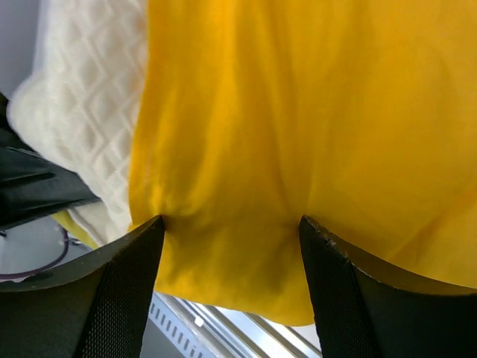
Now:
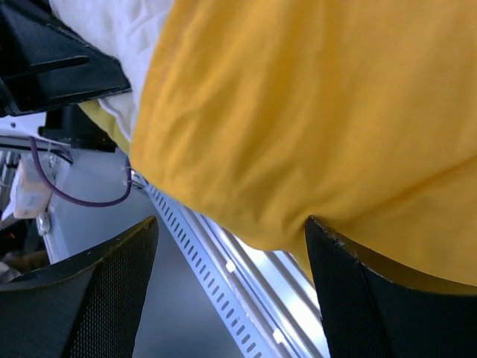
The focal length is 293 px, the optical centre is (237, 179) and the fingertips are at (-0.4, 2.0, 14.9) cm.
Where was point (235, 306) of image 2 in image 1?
[201, 349]
